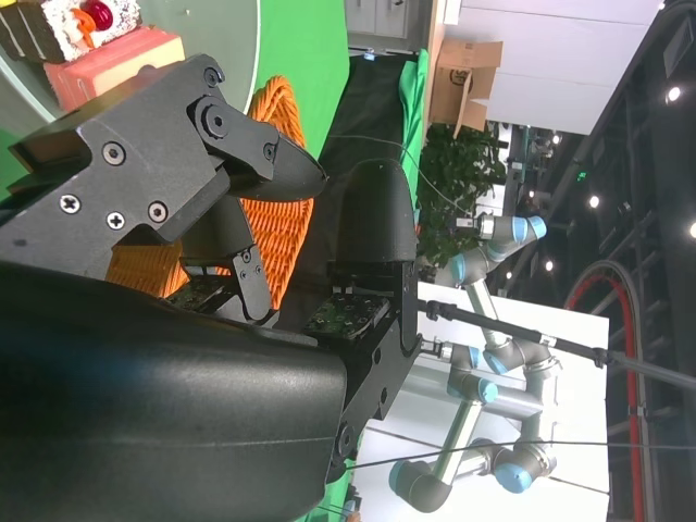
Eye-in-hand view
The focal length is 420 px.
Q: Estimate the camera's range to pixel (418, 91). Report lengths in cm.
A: 124.4 centimeters
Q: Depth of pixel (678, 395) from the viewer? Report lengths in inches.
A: 126.4 inches
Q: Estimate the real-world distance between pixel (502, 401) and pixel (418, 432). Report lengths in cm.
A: 41.4 centimeters
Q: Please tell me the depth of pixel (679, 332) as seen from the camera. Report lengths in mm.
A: 3196 millimeters
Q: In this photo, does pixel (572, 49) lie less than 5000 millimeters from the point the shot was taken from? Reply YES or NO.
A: YES
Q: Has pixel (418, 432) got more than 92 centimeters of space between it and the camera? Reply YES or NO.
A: YES
